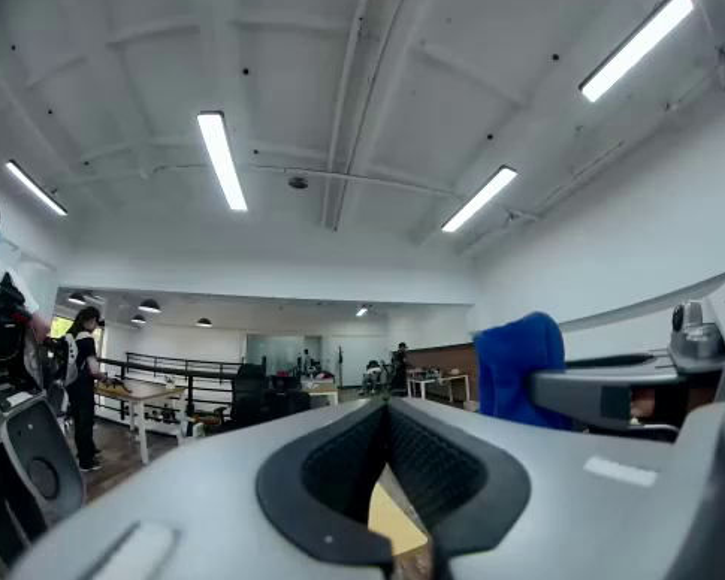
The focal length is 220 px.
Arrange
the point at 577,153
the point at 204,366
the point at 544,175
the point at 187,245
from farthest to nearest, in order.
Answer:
1. the point at 204,366
2. the point at 187,245
3. the point at 544,175
4. the point at 577,153

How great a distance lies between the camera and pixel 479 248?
13.685 feet

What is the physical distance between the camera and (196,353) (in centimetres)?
514.2

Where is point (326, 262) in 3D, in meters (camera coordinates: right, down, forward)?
(-0.594, -0.456, 3.702)

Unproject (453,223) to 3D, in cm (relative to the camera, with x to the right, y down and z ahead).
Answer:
(118.1, -87.8, 272.9)

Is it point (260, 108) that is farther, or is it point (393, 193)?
point (393, 193)

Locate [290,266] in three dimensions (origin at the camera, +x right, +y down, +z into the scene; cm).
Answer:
(-114.5, -36.7, 354.0)

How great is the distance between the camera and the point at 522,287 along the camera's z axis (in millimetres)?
3213

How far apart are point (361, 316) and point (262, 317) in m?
2.61

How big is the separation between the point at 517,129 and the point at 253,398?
4559 mm

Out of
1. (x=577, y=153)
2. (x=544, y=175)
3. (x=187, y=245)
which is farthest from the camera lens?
(x=187, y=245)

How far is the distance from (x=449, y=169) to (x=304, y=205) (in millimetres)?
2286

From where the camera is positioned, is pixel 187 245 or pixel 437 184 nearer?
pixel 437 184

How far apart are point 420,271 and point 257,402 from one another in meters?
3.35

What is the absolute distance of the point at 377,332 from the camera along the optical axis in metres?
6.14

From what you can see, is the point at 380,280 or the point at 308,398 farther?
the point at 380,280

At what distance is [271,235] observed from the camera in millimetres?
3601

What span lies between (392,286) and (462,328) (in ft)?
7.32

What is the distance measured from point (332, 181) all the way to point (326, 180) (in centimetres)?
21.4

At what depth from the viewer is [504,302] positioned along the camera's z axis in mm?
3571

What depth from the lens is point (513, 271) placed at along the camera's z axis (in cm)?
340.1

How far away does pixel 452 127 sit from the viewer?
6.619 feet

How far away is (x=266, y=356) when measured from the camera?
539.6cm
